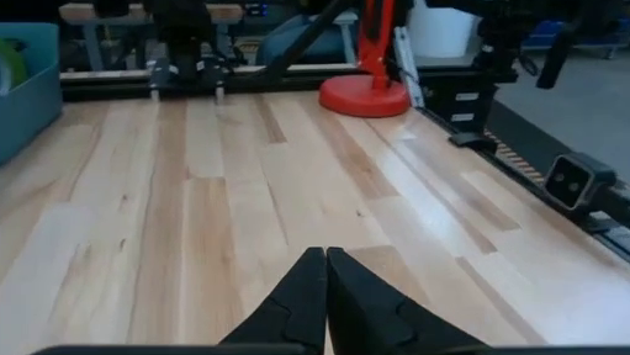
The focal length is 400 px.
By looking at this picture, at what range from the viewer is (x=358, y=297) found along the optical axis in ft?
0.246

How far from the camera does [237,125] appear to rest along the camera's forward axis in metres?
0.570

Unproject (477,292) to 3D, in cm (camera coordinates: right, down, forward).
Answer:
(12.1, 8.6, 30.2)

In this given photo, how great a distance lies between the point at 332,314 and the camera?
90 mm

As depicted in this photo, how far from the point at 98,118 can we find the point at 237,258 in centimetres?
38.8

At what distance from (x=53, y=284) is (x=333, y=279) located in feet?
0.932

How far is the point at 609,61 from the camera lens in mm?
4809

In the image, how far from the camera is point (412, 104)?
674 mm

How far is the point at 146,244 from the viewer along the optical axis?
0.328 metres

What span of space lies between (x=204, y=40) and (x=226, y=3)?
0.161 meters

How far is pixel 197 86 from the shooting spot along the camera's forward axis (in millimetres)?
664

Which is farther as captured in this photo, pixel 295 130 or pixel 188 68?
pixel 188 68

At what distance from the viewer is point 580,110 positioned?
3.276 m

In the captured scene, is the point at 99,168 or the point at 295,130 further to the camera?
the point at 295,130

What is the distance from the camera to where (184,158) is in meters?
0.472

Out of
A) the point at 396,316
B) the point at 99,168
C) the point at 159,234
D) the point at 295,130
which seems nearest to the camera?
the point at 396,316

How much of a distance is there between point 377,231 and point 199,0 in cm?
35.0

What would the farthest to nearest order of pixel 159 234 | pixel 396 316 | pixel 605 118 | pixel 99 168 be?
pixel 605 118 → pixel 99 168 → pixel 159 234 → pixel 396 316

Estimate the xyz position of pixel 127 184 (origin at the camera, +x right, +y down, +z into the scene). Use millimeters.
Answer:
(-200, 7, 413)

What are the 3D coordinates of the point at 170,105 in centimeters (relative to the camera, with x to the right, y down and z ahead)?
(-23.1, -11.5, 63.0)

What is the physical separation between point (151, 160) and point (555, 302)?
0.419m

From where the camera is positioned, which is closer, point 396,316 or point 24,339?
point 396,316

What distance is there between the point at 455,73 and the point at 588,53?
5426mm
